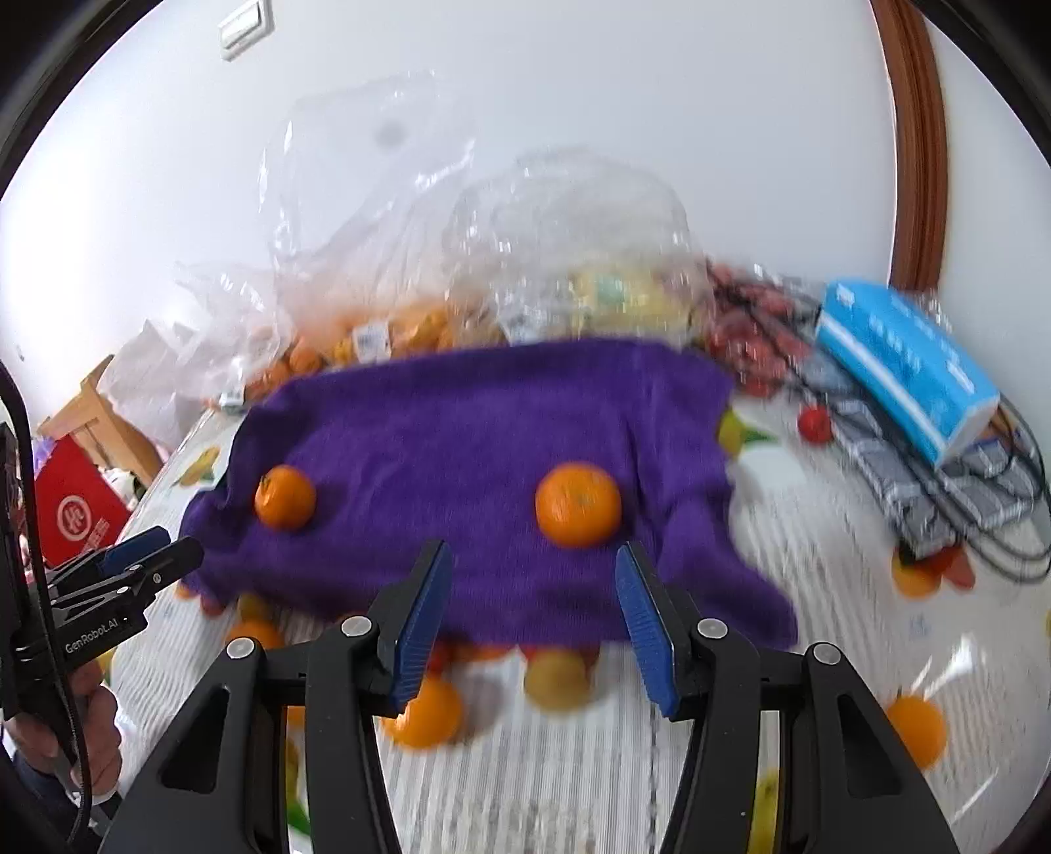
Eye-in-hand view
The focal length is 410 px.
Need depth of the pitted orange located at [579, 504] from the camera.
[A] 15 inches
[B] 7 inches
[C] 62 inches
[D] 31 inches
[B] 7 inches
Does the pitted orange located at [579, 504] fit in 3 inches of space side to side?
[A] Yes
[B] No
[A] Yes
